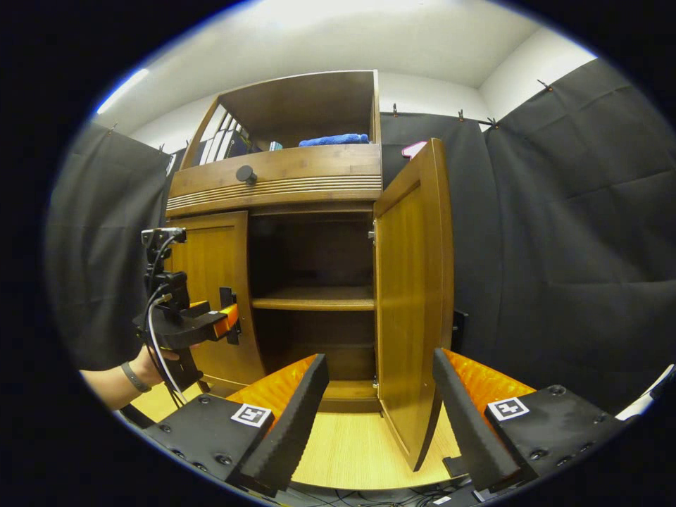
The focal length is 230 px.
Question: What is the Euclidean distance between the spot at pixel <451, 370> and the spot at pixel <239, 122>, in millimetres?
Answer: 1092

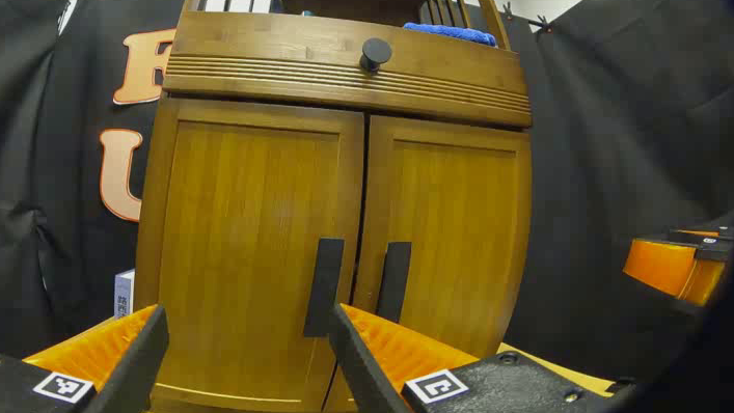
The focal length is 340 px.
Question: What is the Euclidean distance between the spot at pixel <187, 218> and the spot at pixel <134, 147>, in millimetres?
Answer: 661

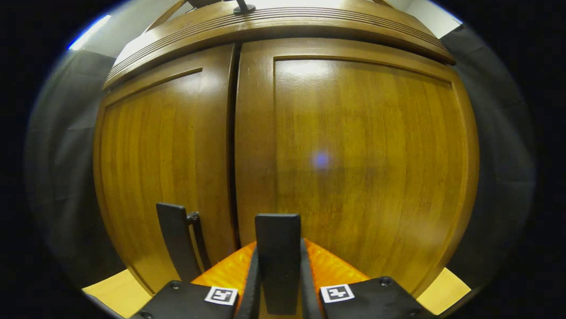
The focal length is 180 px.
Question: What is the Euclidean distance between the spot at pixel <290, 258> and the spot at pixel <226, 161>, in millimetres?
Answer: 112

